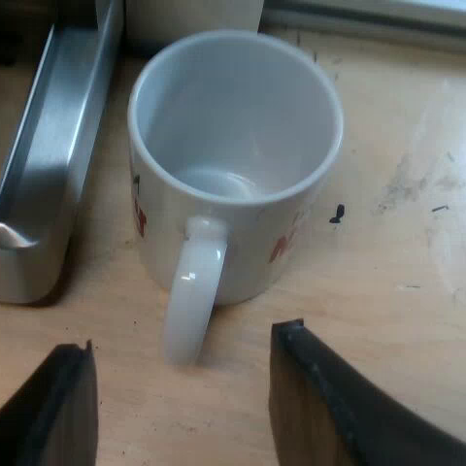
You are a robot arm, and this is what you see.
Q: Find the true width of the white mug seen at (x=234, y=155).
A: Roughly 7.6 centimeters
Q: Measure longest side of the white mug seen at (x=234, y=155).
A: Roughly 12.1 centimeters
